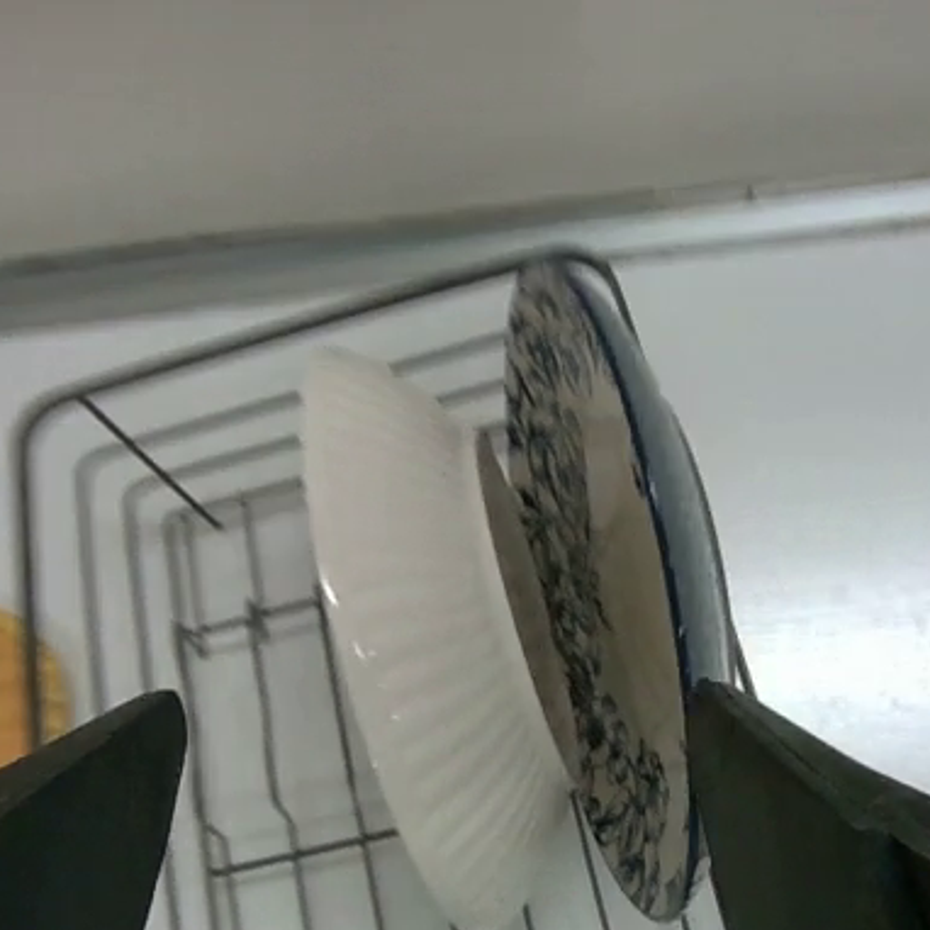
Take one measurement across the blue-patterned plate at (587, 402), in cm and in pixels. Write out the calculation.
Real size: about 18.7 cm
Edges: (560, 267), (689, 894)
Size in the image = sqrt((689 - 560)^2 + (894 - 267)^2) = 640 px
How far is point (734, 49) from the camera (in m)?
0.425
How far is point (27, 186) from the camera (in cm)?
49.1
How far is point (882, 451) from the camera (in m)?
0.436
